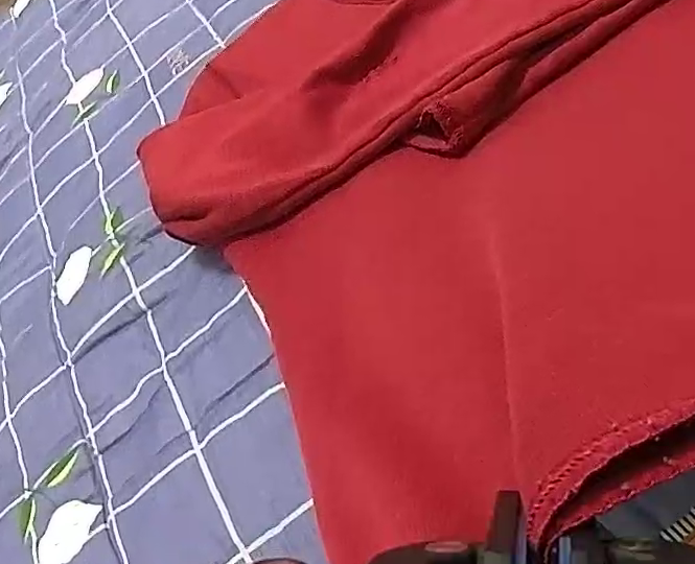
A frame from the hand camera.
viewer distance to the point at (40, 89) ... 76.2 cm
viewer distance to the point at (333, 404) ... 33.7 cm
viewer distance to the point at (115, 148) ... 59.4 cm
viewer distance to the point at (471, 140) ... 37.8 cm
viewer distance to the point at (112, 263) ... 51.0 cm
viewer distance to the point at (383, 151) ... 40.7 cm
